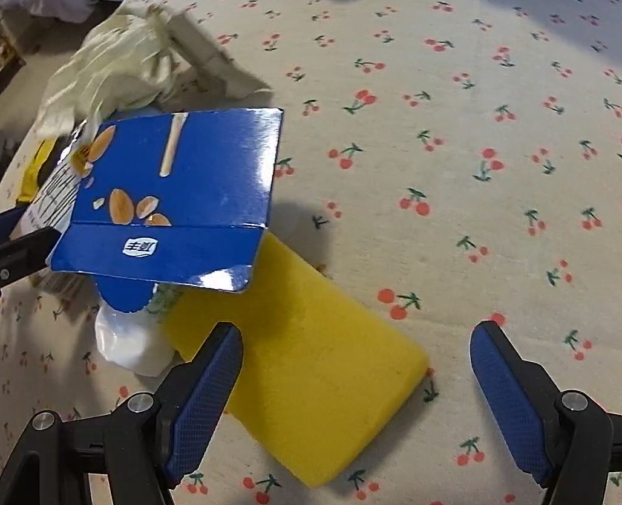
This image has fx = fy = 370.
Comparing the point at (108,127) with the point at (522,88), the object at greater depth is the point at (522,88).
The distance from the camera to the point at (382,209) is 0.164 meters.
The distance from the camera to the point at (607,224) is 0.131 meters.
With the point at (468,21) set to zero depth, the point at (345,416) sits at -0.084 meters.
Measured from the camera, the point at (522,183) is 0.149 meters away.
